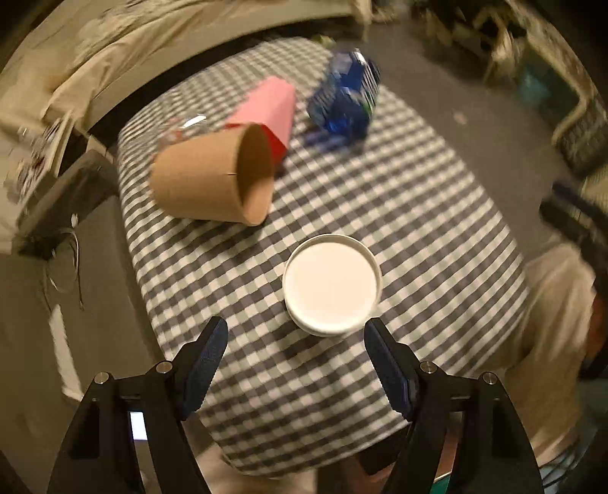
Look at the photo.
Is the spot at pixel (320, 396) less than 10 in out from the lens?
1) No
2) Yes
2) Yes
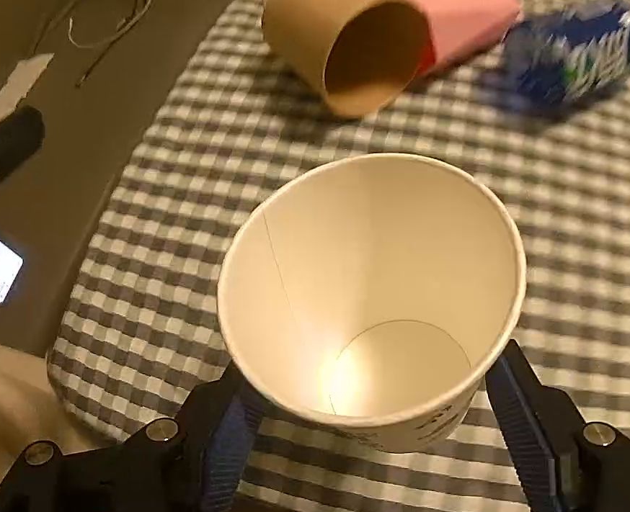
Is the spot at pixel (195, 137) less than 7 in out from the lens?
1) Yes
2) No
2) No
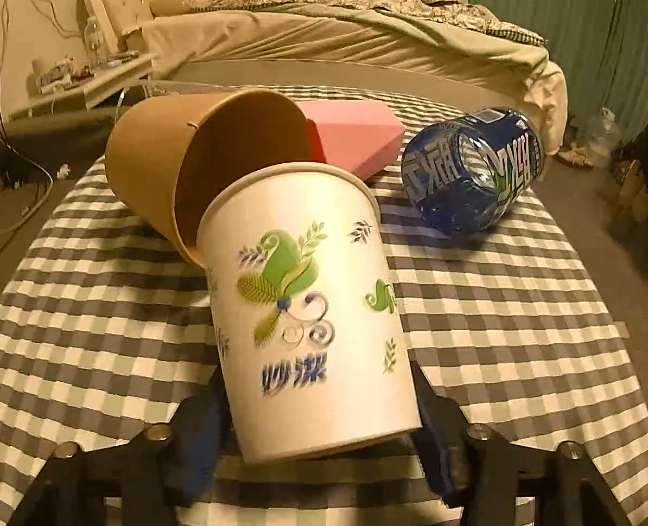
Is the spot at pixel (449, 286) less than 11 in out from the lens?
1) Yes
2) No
1) Yes
